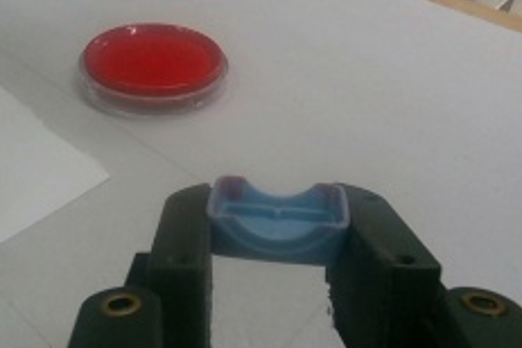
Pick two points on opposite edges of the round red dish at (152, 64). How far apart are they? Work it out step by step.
Physical size ≈ 7.4 cm
Opposite edges: (82, 66), (224, 66)
Size in pixels = 224 − 82 = 142 px
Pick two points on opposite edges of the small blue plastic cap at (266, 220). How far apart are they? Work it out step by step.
Physical size ≈ 2.3 cm
Opposite edges: (210, 216), (347, 226)
Size in pixels = √((347 − 210)² + (226 − 216)²) = 137 px
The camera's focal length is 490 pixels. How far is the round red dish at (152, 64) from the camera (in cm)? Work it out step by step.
Depth = focal length × physical size / size in pixels = 490 × 7.4 / 142 = 25.5 cm
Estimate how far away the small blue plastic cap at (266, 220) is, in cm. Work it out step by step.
Depth = focal length × physical size / size in pixels = 490 × 2.3 / 137 = 8.2 cm
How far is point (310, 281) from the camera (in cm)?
18.0
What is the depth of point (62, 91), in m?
0.26
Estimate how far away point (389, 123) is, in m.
0.26
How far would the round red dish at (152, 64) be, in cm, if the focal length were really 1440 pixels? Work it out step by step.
Depth = focal length × physical size / size in pixels = 1440 × 7.4 / 142 = 75.0 cm
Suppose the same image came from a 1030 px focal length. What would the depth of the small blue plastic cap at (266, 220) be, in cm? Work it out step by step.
Depth = focal length × physical size / size in pixels = 1030 × 2.3 / 137 = 17.3 cm
